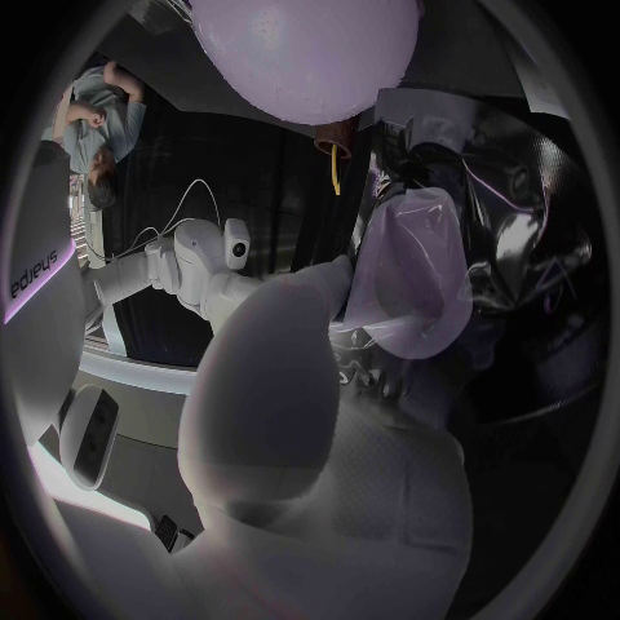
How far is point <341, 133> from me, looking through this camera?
26.5 centimeters
